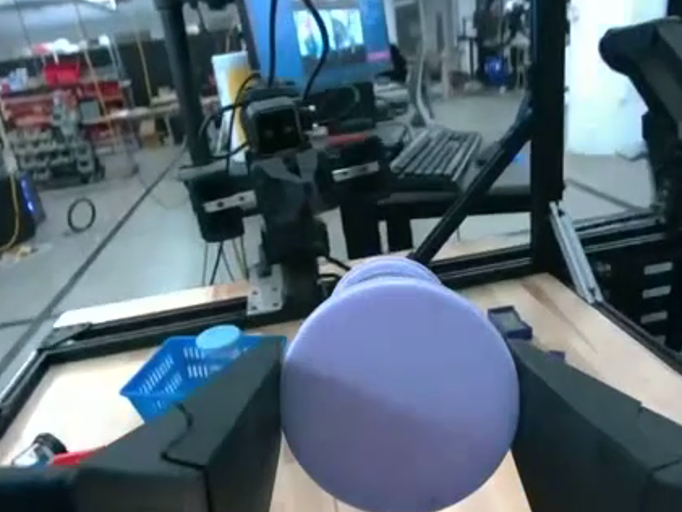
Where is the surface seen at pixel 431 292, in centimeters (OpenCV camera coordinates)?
(1.6, 0.6, 9.3)

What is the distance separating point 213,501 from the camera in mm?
61

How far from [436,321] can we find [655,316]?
0.881 m

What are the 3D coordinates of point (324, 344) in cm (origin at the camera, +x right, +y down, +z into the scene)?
(-0.3, 1.6, 9.3)

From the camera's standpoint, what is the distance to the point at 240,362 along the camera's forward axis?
3.63 inches

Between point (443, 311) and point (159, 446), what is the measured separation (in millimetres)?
52

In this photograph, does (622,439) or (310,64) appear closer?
(622,439)

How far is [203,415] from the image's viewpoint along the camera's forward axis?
0.070 meters

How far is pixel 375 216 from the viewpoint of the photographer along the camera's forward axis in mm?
1038

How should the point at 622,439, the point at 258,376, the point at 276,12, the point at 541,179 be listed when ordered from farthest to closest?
the point at 276,12 → the point at 541,179 → the point at 258,376 → the point at 622,439

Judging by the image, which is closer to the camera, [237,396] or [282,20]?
[237,396]

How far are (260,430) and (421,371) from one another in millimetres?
30

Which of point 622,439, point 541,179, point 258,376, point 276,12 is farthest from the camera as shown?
point 276,12

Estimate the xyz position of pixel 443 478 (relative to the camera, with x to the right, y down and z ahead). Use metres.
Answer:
(0.018, 0.040, 0.092)

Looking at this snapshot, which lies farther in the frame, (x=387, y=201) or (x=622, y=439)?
(x=387, y=201)

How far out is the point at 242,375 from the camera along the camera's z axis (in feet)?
0.280

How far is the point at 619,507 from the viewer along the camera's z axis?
0.208ft

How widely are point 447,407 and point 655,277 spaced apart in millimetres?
853

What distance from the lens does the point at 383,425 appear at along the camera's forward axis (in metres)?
0.092

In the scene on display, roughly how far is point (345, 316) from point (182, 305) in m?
0.818

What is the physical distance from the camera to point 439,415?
9.1 cm

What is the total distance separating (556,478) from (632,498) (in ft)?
0.059

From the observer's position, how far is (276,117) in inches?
22.41
